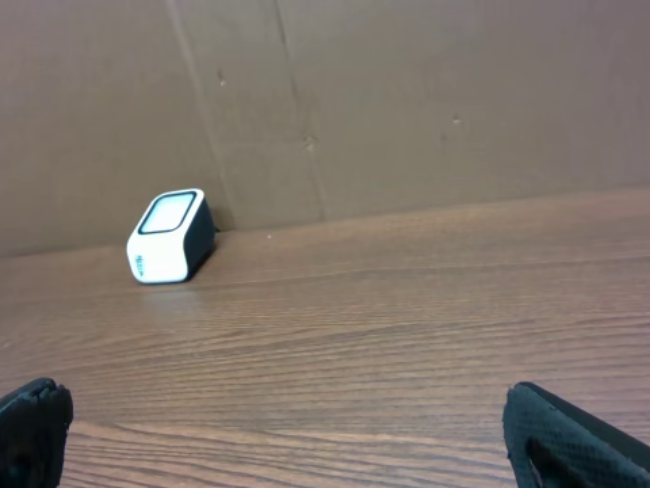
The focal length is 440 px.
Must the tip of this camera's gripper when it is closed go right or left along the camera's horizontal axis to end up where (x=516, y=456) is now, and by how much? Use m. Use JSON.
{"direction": "right", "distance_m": 0.046}

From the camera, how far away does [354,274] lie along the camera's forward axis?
1.648ft

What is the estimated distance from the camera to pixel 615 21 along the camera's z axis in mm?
484

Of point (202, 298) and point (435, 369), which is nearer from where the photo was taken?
point (435, 369)

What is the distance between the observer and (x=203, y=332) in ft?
1.502

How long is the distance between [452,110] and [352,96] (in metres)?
0.126

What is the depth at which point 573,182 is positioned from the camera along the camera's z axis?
570 millimetres

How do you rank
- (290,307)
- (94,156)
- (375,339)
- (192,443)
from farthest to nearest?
(94,156) → (290,307) → (375,339) → (192,443)

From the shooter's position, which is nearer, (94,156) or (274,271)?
(274,271)

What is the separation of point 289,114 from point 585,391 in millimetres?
459

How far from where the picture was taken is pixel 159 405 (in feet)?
1.219

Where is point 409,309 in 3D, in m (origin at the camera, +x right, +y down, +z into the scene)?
(0.080, 0.063, 0.425)

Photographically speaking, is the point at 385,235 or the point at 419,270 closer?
the point at 419,270

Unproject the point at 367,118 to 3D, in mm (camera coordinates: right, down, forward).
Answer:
(55, -164, 580)

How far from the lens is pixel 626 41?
491 mm

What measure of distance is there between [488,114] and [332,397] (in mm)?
398

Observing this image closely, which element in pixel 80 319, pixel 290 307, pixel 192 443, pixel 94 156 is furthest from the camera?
pixel 94 156

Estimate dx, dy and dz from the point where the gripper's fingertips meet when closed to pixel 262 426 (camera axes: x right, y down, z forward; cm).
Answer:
(-4.1, 10.4, 23.6)

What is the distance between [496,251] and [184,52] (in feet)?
1.546

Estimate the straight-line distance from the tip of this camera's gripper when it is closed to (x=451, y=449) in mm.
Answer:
231

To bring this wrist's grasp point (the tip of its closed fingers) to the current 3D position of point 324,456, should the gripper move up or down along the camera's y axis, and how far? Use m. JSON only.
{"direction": "down", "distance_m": 0.109}

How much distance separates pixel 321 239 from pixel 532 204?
27.1 centimetres

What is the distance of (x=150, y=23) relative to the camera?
1.881ft

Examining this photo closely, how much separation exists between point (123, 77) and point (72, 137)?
0.508 ft

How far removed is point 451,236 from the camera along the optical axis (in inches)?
21.07

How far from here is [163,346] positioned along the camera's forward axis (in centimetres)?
44.9

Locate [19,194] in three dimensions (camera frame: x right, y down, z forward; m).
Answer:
(-0.567, -0.092, 0.773)
